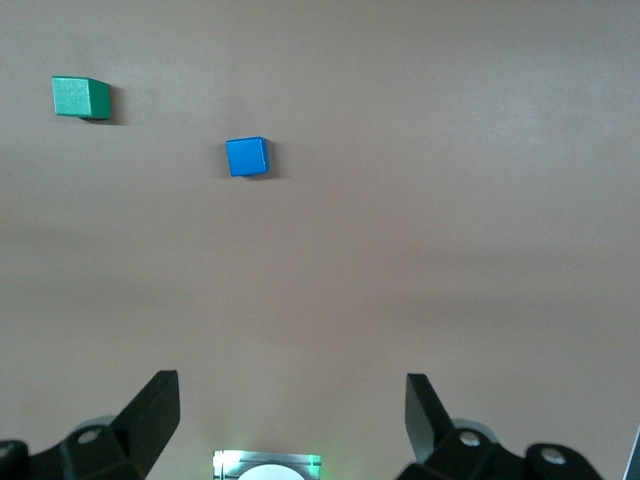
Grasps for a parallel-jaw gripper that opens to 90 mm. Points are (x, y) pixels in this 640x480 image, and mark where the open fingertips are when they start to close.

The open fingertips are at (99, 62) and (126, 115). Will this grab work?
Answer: No

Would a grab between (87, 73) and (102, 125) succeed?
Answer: Yes

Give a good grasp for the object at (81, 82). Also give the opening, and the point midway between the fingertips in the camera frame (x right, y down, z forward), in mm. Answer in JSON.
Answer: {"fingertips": [[74, 72], [100, 126]], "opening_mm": 75, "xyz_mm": [-327, -197, 534]}

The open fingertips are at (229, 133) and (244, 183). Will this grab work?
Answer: Yes

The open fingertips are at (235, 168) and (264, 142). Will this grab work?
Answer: No

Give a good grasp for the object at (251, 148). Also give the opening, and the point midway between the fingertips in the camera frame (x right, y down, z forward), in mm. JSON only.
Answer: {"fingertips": [[225, 159], [275, 154]], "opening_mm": 72, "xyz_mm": [-104, -123, 561]}

